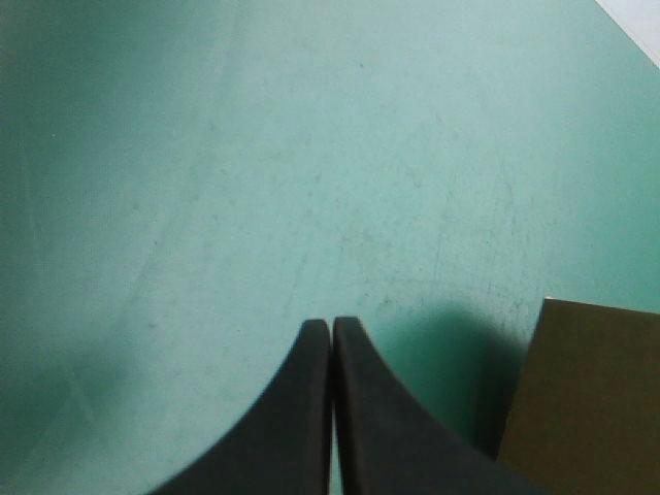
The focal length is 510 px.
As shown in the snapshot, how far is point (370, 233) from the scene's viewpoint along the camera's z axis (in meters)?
0.26

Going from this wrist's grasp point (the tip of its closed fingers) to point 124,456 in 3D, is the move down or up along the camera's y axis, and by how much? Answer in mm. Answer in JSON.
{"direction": "down", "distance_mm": 49}

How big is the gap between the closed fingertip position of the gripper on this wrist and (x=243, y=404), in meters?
0.10

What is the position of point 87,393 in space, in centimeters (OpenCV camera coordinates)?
(-8.1, 5.8, 17.4)

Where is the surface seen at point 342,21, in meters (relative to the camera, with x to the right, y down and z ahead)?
(0.009, -0.109, 0.277)

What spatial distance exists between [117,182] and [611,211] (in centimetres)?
35.8

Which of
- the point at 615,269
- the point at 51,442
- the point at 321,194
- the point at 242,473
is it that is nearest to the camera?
the point at 242,473

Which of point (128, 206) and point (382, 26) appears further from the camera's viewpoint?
point (382, 26)

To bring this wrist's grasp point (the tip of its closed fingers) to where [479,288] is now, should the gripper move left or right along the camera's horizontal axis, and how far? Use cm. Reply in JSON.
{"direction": "right", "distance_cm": 8.6}

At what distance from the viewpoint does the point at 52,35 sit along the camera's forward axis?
0.631 ft

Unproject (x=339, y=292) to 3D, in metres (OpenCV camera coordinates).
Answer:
(0.006, 0.033, 0.239)

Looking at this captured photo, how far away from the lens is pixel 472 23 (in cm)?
34.5

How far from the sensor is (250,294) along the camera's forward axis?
21.4cm

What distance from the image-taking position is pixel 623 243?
0.39 meters

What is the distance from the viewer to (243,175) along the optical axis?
8.82 inches

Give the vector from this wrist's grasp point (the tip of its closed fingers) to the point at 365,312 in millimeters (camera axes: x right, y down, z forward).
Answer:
(17, 12, 125)

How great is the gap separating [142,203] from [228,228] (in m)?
0.04

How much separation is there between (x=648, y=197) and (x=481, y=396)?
269mm

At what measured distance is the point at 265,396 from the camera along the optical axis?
0.08m

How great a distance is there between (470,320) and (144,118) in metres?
0.20

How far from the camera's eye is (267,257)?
223 millimetres

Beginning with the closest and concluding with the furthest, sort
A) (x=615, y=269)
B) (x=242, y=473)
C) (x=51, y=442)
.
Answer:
(x=242, y=473) < (x=51, y=442) < (x=615, y=269)

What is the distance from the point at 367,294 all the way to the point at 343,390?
16.0cm

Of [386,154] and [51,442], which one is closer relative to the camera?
[51,442]

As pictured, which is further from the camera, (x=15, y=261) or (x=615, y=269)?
(x=615, y=269)

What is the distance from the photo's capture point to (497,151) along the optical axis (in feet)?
1.08

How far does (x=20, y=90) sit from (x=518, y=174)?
283 millimetres
